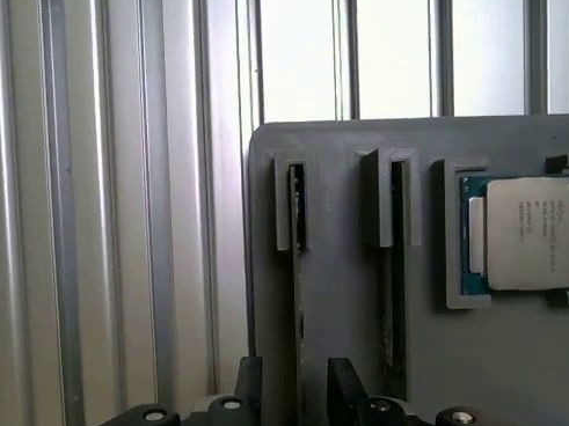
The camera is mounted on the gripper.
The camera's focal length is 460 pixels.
> Would the ram seen at (297,237) be farther from the viewpoint than the point at (239,419)? Format: JSON
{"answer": true}
> Is the point at (442,82) more remote from the camera than the point at (135,425)? Format: JSON
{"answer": true}
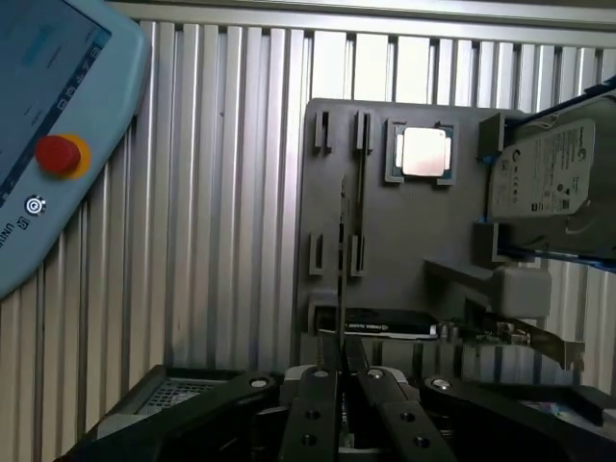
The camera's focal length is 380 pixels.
> Would the hard drive seen at (544,169) be farther from the viewpoint than the silver processor chip seen at (423,151)? Format: JSON
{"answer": false}
> Is the grey parts fixture seen at (404,232) more remote from the camera than the teach pendant seen at (49,145)? Format: JSON
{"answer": true}
